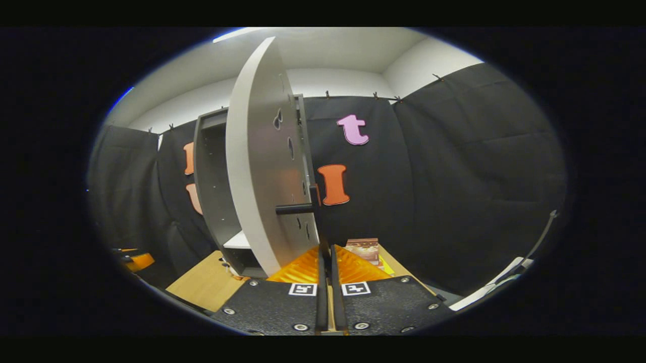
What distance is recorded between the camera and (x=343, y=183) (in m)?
0.925

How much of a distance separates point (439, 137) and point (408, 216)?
0.637 metres

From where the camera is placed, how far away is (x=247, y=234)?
0.298ft

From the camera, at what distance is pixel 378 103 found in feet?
3.225

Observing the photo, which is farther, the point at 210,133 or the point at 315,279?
the point at 210,133

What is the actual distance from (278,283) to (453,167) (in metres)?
1.058

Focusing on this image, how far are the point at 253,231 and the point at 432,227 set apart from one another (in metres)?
1.119

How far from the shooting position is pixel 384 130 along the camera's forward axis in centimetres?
96.0

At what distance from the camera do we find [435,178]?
0.840 m

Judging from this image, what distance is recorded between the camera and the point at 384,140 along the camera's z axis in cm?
95.4

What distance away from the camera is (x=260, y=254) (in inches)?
3.66

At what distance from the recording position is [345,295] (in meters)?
0.061

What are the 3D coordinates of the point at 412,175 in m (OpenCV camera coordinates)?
(0.610, -0.081, 0.981)

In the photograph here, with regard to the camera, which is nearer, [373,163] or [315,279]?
[315,279]

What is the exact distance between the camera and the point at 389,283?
65 mm

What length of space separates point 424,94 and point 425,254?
1.321 m

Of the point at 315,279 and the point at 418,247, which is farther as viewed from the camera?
the point at 418,247

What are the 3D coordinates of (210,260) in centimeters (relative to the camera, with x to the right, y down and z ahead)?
(-72.1, 54.2, 70.7)

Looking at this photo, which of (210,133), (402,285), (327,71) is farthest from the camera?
(327,71)

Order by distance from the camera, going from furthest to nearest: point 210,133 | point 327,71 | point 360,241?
point 327,71 > point 360,241 > point 210,133

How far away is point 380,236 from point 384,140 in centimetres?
71.0

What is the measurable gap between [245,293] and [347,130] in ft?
3.308

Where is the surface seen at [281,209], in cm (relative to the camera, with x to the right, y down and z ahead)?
(-3.3, 2.2, 12.0)
